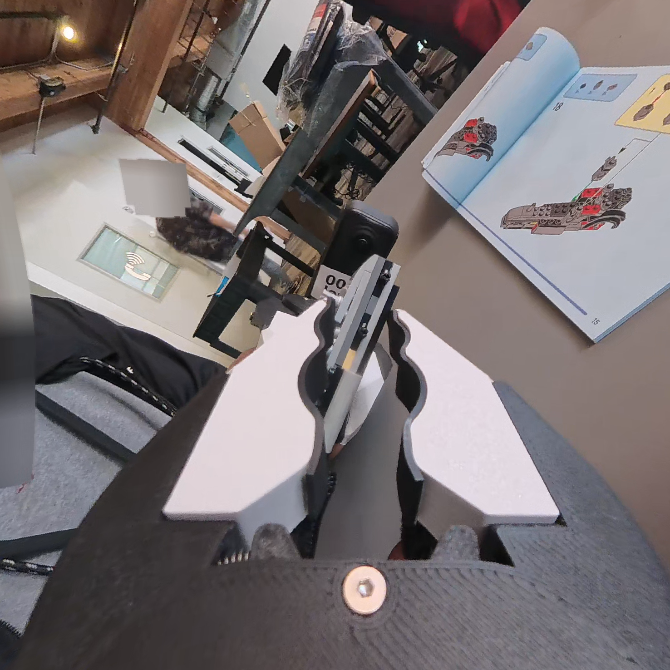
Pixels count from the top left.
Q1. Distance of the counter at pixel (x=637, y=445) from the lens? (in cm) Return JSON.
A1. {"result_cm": 11.7}

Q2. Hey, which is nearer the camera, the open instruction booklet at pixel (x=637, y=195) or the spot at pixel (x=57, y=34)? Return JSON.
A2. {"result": "open instruction booklet at pixel (x=637, y=195)"}

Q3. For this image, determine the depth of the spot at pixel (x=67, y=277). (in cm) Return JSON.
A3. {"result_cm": 386.7}

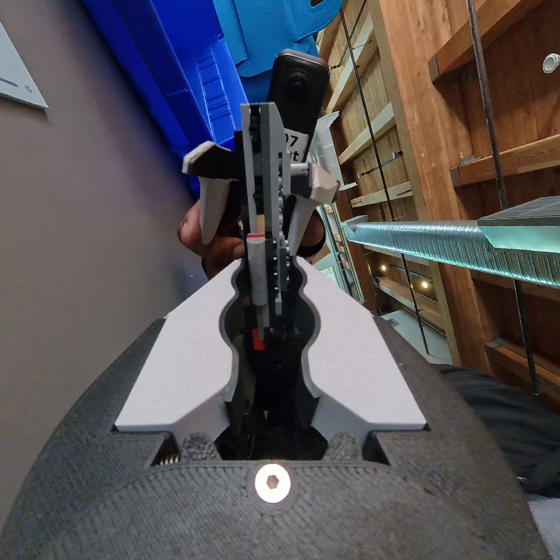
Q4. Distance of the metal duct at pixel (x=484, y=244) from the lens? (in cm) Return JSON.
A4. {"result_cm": 243.8}

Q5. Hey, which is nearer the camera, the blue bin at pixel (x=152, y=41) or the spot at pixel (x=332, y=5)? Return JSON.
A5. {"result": "blue bin at pixel (x=152, y=41)"}

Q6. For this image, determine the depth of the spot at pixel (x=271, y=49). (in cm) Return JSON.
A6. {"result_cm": 51.9}

